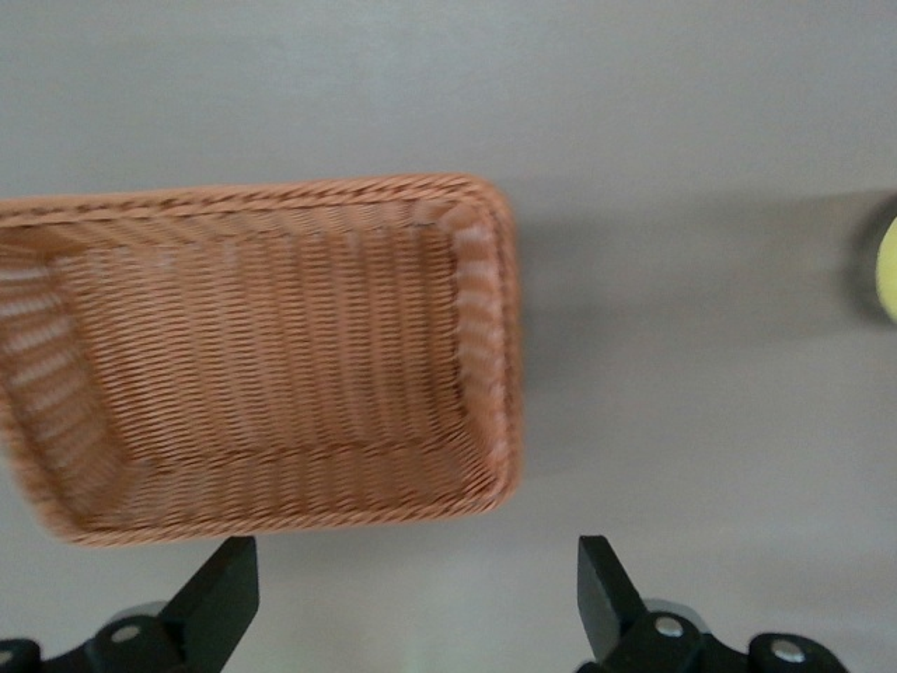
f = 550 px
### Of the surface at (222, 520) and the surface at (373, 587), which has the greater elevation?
the surface at (222, 520)

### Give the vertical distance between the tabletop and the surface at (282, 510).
roughly 5.1 cm

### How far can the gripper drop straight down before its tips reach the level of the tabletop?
roughly 25.6 cm

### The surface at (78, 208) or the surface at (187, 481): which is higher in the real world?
the surface at (78, 208)

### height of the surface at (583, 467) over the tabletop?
roughly 0.0 cm

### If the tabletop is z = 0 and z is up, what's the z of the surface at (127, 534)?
roughly 5.8 cm

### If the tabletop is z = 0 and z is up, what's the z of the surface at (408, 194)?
roughly 6.2 cm

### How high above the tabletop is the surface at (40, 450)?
roughly 5.0 cm

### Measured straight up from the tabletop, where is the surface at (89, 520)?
roughly 5.0 cm

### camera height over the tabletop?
roughly 38.9 cm

